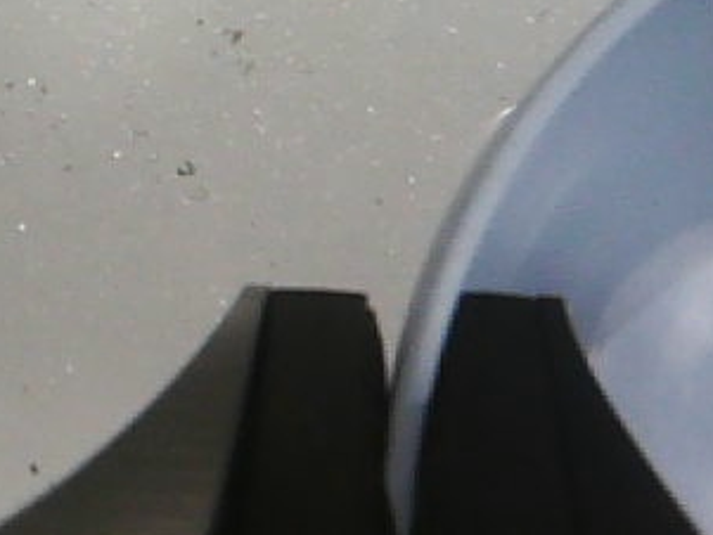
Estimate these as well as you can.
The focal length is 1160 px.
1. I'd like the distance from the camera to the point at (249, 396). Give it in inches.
3.8 in.
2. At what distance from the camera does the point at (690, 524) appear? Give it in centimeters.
8.4 cm.
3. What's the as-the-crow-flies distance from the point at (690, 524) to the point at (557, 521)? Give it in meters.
0.009 m.
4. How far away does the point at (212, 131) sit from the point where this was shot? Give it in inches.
7.3 in.
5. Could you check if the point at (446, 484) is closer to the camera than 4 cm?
No.
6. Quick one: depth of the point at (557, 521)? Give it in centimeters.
8.4 cm.
